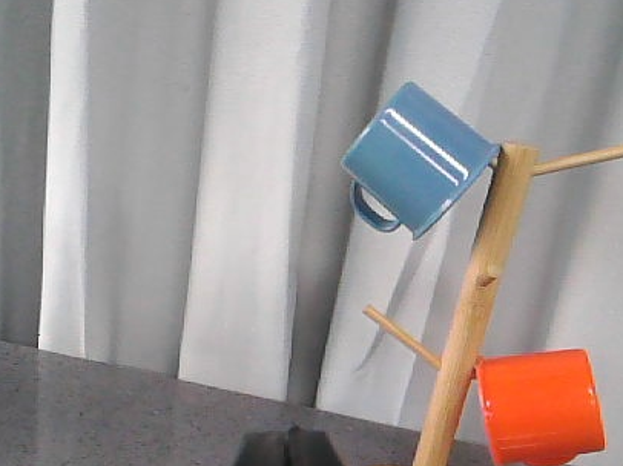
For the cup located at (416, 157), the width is 6.6 cm.
